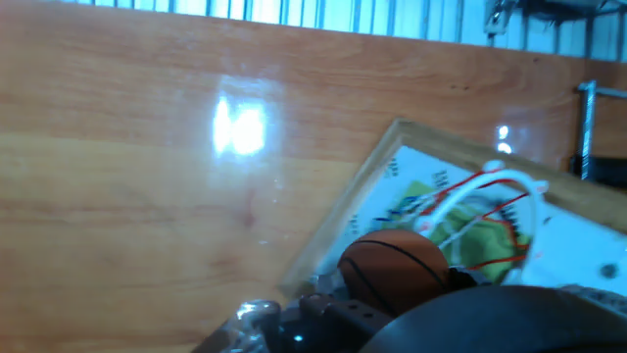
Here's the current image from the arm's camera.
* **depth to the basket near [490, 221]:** 42 cm.
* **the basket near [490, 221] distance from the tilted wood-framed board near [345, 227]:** 17 cm.
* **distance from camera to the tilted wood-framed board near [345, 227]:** 53 cm.
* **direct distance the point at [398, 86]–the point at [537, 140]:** 20 cm.
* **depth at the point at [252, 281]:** 55 cm.
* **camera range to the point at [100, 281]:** 53 cm.
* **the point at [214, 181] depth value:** 55 cm.
